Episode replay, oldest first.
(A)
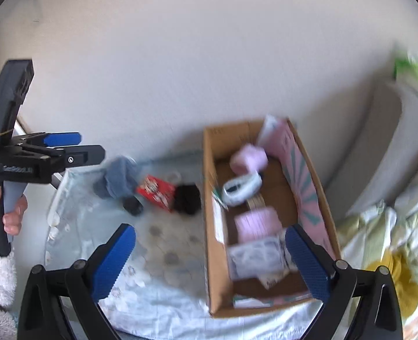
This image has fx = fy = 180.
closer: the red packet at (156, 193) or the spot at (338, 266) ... The spot at (338, 266)
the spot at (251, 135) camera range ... 33.7 cm
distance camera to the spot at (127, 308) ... 22.3 cm
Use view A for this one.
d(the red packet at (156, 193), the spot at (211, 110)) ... 17.7 cm
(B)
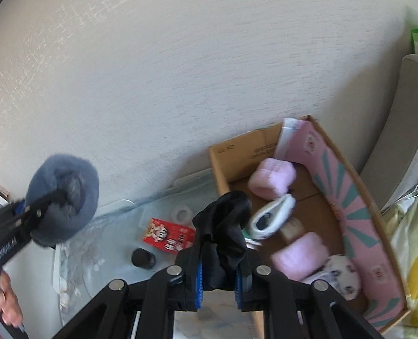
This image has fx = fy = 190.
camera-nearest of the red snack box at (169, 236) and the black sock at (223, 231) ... The black sock
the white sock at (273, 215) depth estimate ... 25.3 cm
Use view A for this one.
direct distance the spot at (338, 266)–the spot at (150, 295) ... 30.0 cm
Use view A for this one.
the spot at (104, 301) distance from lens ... 22.7 cm
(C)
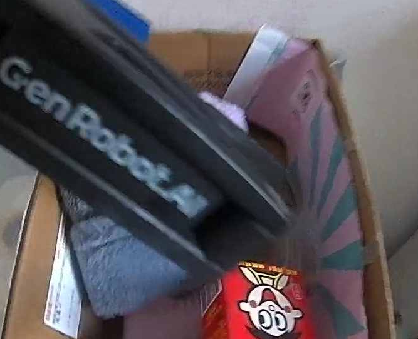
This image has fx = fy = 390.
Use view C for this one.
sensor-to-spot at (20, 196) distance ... 30.0 cm
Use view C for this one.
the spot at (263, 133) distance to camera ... 32.5 cm
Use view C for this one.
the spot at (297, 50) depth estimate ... 28.5 cm
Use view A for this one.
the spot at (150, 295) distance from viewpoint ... 24.1 cm
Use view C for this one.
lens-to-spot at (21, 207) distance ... 29.3 cm
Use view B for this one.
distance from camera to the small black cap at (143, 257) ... 28.7 cm
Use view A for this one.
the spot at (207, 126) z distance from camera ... 32.9 cm
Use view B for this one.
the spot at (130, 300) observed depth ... 5.9 cm
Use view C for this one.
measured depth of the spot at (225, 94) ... 30.5 cm
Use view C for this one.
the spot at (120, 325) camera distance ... 22.5 cm
